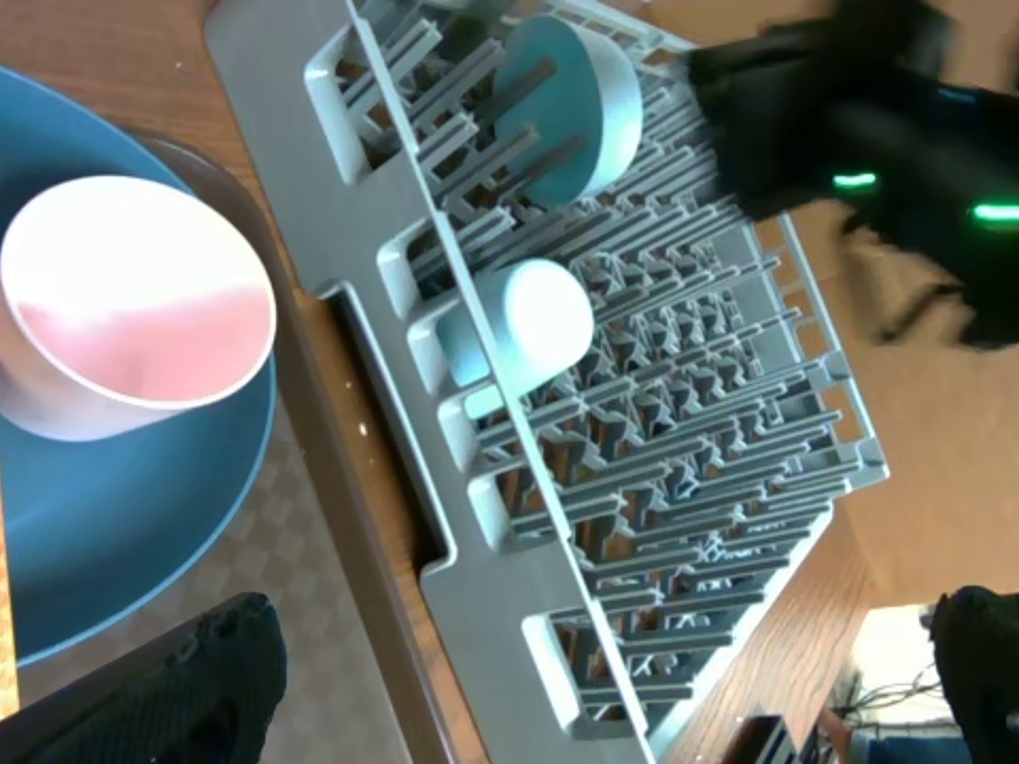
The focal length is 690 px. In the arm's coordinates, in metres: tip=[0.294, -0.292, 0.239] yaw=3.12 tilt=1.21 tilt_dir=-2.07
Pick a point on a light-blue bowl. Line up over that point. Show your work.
Light-blue bowl: at (119, 501)
Spot straight below the gripper: (32, 710)
Offset right in the image ~ -0.002 m
Offset up in the image ~ 0.070 m
Image right, in the arm's axes = (cos(yaw), sin(yaw)) = (cos(3.12), sin(3.12)) = (-1.000, 0.022)
Image up, in the arm's axes = (-sin(yaw), cos(yaw)) = (-0.022, -1.000)
Move = offset right * image right + offset up * image up = -0.002 * (-1.000, 0.022) + 0.070 * (-0.022, -1.000) = (0.000, -0.070) m
New position = tip + move = (0.294, -0.292) + (0.000, -0.070) = (0.294, -0.362) m
Distance to move = sqrt(0.000**2 + (-0.070)**2) = 0.070 m
Already lined up (within 0.02 m)? 0.070 >= 0.02, so no
